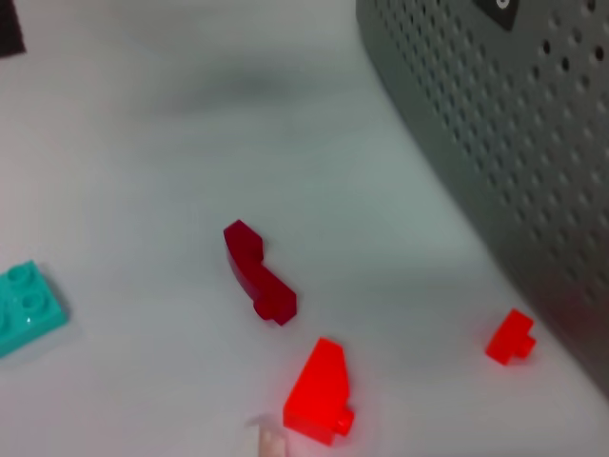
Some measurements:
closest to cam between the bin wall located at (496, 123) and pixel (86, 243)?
I'd say the bin wall located at (496, 123).
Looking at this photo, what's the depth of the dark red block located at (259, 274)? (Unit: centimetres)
Looks like 23.5 centimeters.
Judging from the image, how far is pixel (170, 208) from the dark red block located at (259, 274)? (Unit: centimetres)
Roughly 6.6 centimeters.
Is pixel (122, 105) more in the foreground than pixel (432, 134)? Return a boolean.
False
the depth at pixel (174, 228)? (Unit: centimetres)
Approximately 26.7 centimeters.
